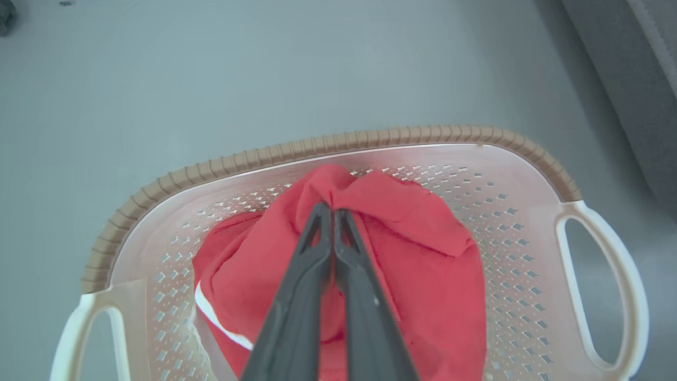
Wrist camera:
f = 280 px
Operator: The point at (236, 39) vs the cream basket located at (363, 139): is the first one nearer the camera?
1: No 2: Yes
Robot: 1
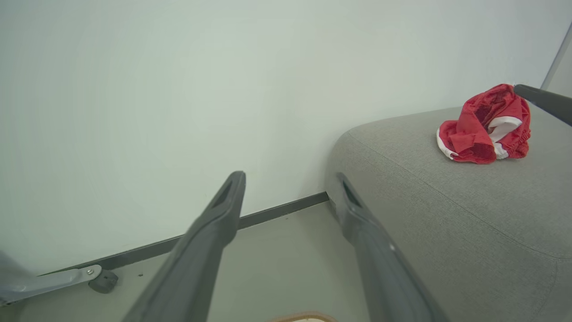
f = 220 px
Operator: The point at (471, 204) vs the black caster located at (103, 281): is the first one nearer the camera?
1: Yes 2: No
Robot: 1
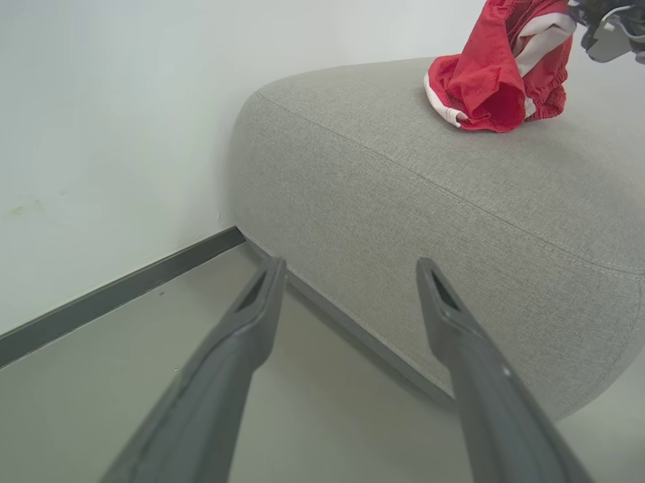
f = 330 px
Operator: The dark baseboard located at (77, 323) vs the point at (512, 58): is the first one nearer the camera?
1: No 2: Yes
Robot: 1
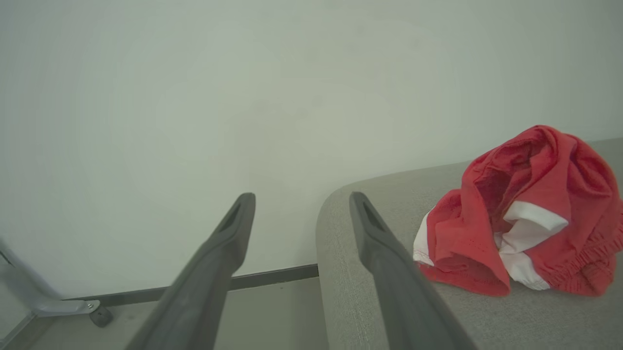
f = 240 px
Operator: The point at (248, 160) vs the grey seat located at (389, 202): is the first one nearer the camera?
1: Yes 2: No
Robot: 2
